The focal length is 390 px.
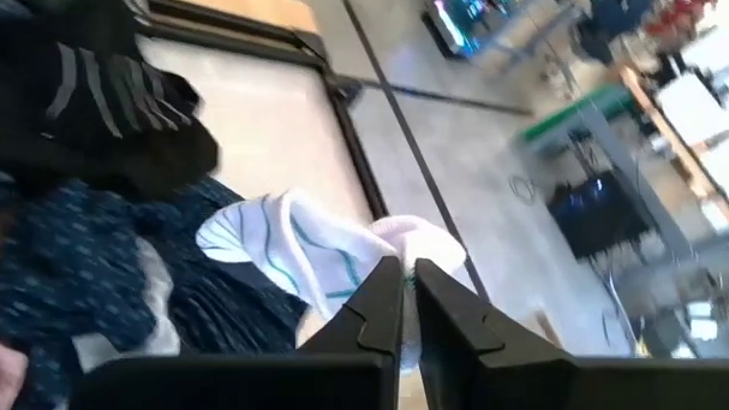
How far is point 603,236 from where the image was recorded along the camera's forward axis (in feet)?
8.402

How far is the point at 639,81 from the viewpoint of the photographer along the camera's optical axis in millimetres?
2579

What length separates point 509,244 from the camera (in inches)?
92.20

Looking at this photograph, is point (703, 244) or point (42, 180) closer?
point (42, 180)

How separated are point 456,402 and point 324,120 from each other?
0.615 meters

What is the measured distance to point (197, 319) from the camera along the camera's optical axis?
36.1 centimetres

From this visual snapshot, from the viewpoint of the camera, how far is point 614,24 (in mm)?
3370

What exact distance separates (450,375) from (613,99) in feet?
10.711

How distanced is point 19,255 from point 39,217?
0.030 meters

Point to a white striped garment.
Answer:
[314,250]

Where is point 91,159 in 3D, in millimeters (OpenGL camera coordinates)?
(-236, 40, -341)

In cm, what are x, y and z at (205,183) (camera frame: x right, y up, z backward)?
(-18.0, 2.5, -44.7)

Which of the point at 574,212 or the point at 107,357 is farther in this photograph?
the point at 574,212

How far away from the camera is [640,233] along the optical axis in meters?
2.425

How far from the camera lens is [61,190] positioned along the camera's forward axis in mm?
305

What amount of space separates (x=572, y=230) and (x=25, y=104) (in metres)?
2.949

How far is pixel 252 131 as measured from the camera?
56.0 centimetres

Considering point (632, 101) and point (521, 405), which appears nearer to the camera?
point (521, 405)
